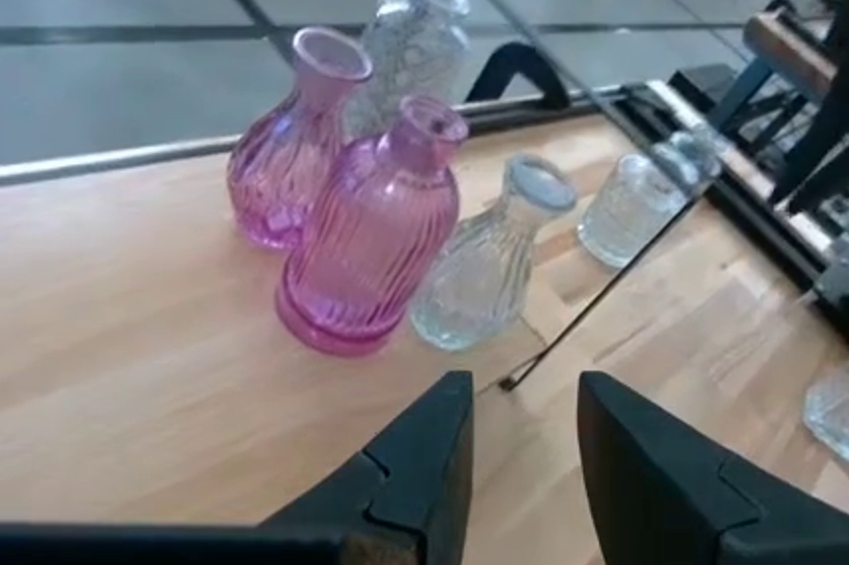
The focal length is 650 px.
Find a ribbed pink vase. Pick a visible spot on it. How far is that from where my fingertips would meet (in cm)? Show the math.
Where the fingertips would meet: at (535, 401), depth ≈ 11.0 cm
Ribbed pink vase: at (385, 207), depth ≈ 27.8 cm
Forward = object depth − fingertip depth = 27.8 − 11.0 = 16.8 cm
Right of the fingertips ≈ -4.9 cm
Down from the fingertips ≈ -5.5 cm
Straight-line distance = √(forward² + right² + down²) = √(16.8² + (-4.9)² + (-5.5)²) = 18.3 cm
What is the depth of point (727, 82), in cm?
223.6
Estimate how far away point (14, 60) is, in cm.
154.0
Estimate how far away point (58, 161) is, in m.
0.352
